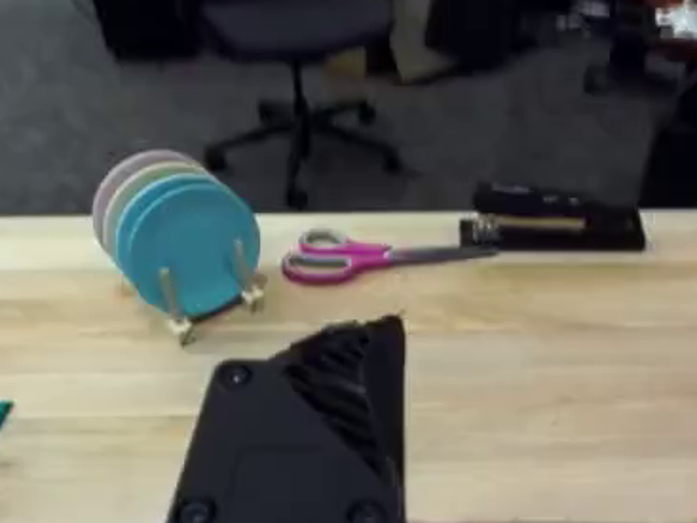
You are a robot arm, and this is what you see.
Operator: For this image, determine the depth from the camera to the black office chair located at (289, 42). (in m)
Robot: 1.99
